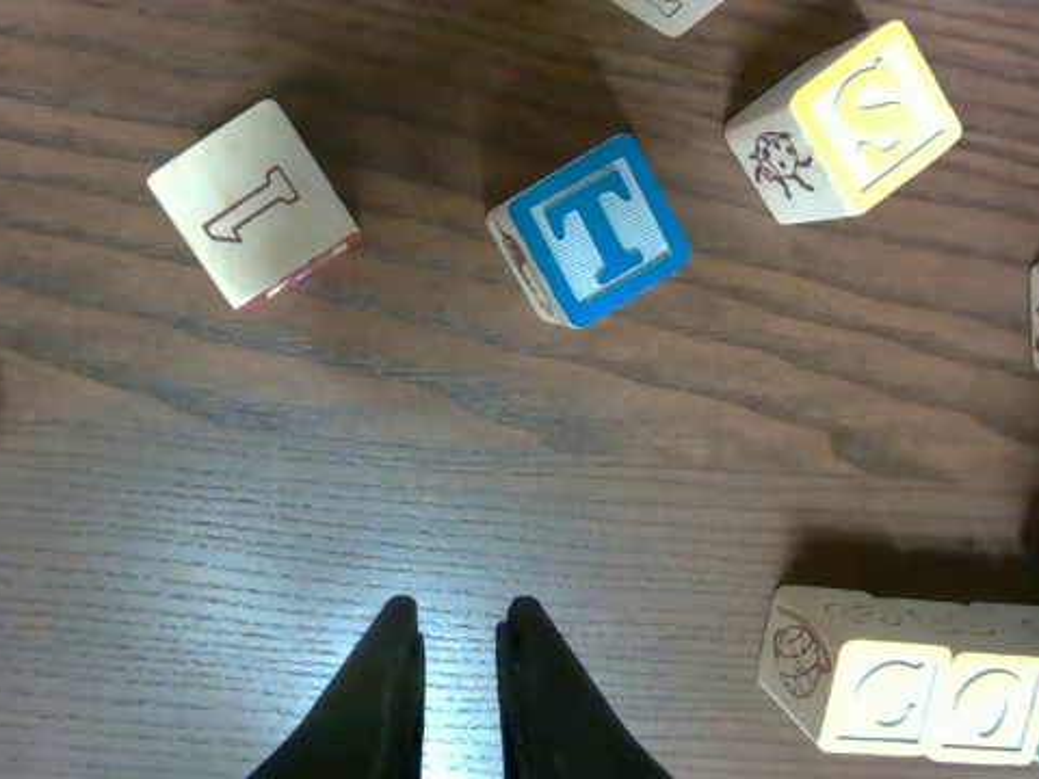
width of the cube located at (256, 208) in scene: 2.9 cm
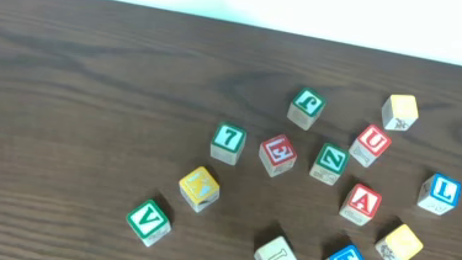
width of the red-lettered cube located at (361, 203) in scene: 3.3 cm
